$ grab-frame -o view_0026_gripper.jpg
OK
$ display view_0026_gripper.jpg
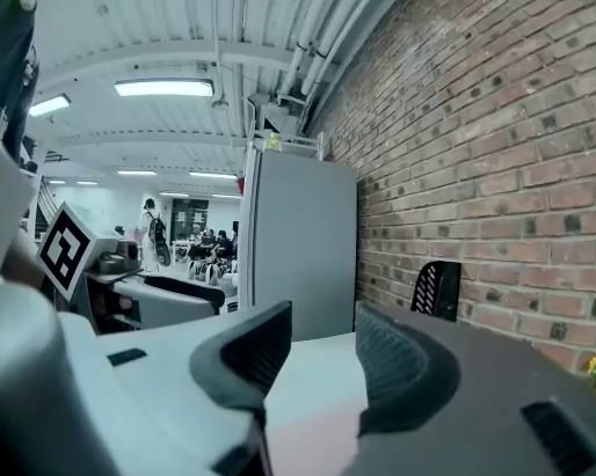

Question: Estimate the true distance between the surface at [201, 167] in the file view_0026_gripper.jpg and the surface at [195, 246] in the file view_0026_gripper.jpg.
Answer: They're about 1.91 meters apart.

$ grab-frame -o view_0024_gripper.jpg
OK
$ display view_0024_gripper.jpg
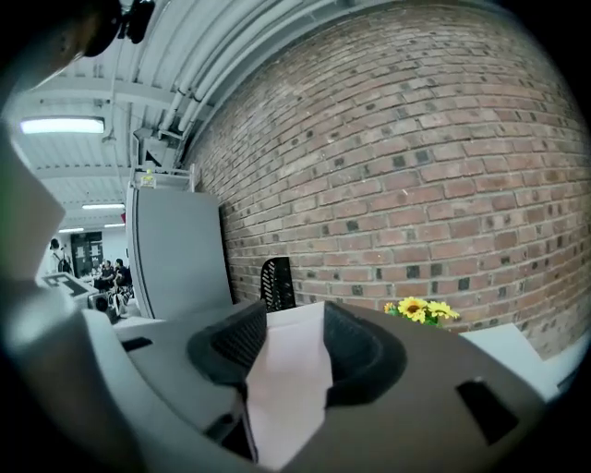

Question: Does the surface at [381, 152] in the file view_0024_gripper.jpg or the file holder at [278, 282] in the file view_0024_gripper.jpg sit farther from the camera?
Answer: The file holder at [278, 282] in the file view_0024_gripper.jpg sits farther back.

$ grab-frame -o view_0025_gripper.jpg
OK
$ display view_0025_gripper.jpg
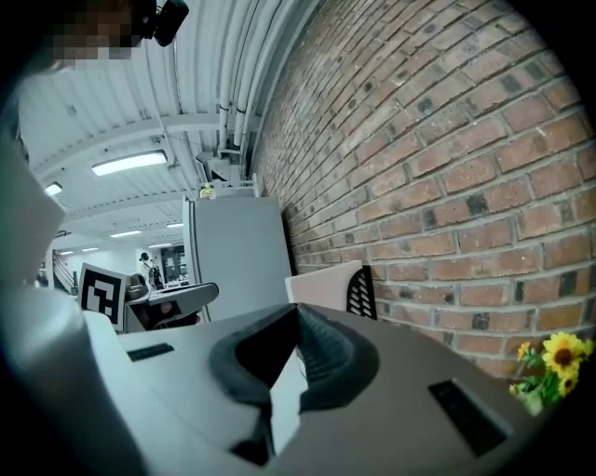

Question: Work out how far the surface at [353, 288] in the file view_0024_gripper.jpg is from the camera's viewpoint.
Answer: The camera is 0.47 meters from the surface at [353, 288] in the file view_0024_gripper.jpg.

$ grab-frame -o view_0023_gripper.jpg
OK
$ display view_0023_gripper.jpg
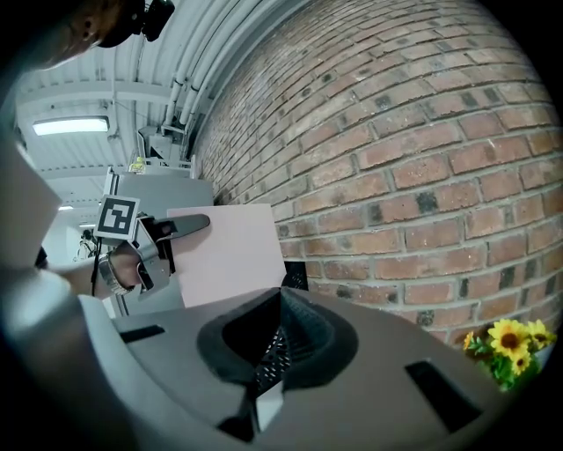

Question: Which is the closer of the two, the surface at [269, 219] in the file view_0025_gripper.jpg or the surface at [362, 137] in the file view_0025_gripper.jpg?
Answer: The surface at [362, 137] in the file view_0025_gripper.jpg, I think.

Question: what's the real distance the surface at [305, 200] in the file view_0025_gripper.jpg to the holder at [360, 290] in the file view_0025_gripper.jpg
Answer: About 0.50 meters.

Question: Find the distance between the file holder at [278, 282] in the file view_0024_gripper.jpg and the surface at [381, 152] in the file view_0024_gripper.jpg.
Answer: It comes to 0.66 meters.

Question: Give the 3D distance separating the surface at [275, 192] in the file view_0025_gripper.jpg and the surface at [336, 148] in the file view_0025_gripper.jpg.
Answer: Best guess: 0.72 meters.

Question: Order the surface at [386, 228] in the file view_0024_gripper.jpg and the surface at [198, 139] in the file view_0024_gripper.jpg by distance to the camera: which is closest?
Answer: I'd say the surface at [386, 228] in the file view_0024_gripper.jpg.

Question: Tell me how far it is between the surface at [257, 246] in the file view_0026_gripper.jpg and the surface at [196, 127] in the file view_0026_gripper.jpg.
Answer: Approximately 3.08 meters.

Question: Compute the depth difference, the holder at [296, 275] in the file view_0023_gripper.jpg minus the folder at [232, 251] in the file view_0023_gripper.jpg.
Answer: 0.08 meters behind.

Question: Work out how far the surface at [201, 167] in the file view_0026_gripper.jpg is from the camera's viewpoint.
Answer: About 3.92 meters from the camera.

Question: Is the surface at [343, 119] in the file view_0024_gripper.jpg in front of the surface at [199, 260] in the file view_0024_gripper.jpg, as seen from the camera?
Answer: yep

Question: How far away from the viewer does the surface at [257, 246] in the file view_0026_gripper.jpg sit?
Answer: The depth is 0.73 meters.

